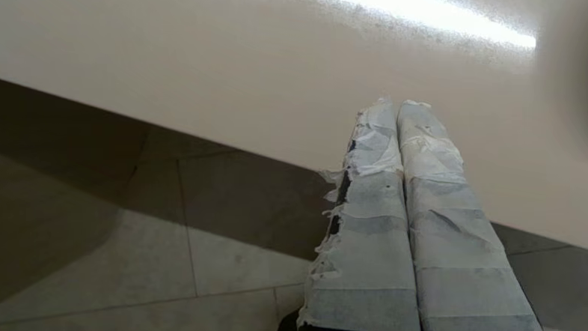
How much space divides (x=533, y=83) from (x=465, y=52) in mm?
36

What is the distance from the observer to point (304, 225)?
3.810 ft

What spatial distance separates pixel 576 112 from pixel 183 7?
0.19 m

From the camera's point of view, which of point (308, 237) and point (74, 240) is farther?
point (308, 237)

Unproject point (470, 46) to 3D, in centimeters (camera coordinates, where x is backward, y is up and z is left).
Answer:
(-21.8, 5.5, -8.2)

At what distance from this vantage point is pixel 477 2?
21.6 cm

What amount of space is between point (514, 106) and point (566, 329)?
1.14 metres

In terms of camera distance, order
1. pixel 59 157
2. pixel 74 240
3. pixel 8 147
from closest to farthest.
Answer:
1. pixel 8 147
2. pixel 59 157
3. pixel 74 240

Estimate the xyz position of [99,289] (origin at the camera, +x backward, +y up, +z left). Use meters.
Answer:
(-1.211, -0.287, 0.449)

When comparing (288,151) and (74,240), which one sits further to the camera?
(74,240)

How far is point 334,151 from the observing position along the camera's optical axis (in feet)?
0.75

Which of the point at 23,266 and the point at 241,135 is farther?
the point at 23,266

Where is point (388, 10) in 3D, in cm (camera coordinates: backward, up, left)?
(-21.9, 7.2, -4.3)

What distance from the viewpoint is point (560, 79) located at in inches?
8.54

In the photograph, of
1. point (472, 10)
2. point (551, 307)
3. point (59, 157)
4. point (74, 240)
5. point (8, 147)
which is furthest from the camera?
point (551, 307)

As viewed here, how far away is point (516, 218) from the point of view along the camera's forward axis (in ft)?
0.74

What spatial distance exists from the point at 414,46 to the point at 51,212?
78.0 cm

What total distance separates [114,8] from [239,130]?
7.8 centimetres

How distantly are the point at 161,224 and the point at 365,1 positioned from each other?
1044 millimetres

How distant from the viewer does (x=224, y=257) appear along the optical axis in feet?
3.88

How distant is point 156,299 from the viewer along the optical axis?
3.944 feet

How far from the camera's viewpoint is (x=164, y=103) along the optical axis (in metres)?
0.23

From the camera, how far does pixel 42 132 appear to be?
0.72 meters
